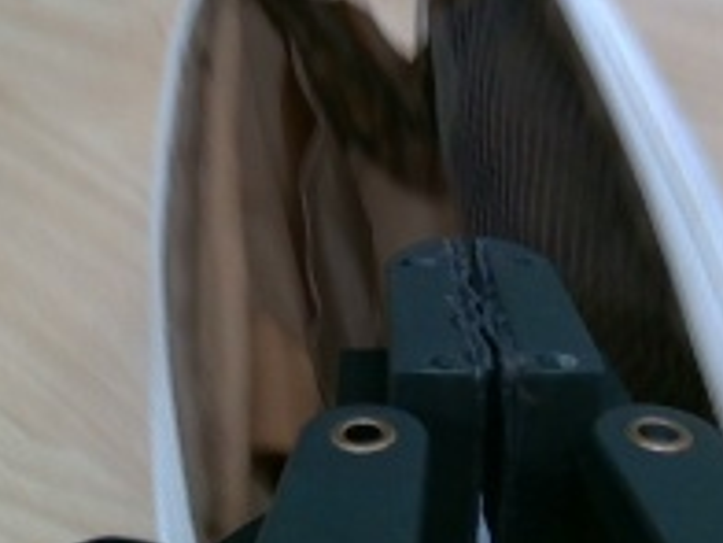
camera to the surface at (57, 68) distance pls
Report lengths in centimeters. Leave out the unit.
34
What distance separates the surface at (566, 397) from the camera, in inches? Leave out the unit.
3
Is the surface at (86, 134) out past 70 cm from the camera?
no
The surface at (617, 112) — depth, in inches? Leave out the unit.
5
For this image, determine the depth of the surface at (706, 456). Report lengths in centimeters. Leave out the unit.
7
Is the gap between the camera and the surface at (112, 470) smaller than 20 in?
yes
